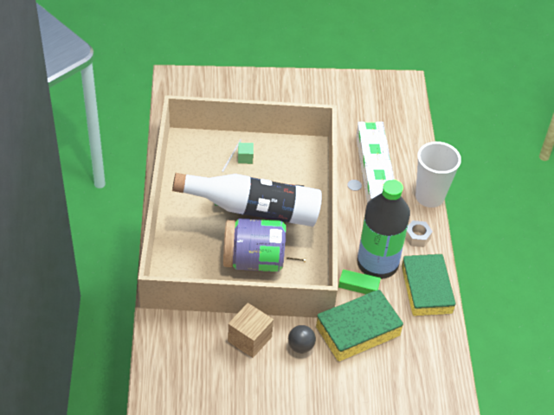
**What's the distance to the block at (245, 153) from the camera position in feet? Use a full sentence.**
The distance between the camera and the block at (245, 153) comes out to 6.1 ft.

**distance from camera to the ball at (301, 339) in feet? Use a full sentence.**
Relative to the camera, the ball at (301, 339) sits at a depth of 5.2 ft.

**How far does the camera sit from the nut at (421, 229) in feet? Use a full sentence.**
From where the picture was taken, the nut at (421, 229) is about 5.9 ft away.

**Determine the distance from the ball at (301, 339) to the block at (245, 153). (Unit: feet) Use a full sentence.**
The Euclidean distance from the ball at (301, 339) to the block at (245, 153) measures 1.3 ft.

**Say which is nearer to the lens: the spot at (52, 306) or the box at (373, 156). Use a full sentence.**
In this photo, of the spot at (52, 306) and the box at (373, 156), the one closer to the camera is the box at (373, 156).

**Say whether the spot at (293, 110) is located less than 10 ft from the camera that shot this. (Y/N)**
Y.

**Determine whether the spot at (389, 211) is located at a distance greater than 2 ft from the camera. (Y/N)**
Y.

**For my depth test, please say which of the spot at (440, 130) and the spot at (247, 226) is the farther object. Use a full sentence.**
Looking at the spot at (440, 130) and the spot at (247, 226), the one further back is the spot at (440, 130).

